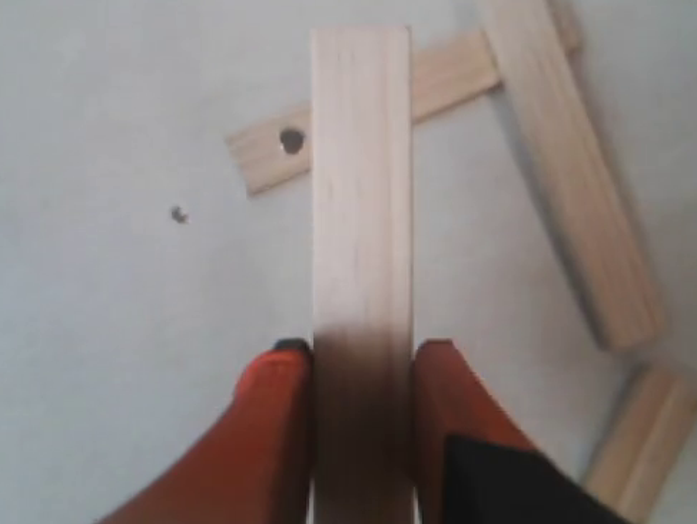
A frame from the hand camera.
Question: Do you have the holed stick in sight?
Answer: yes

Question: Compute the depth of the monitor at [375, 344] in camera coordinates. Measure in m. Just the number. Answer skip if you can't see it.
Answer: skip

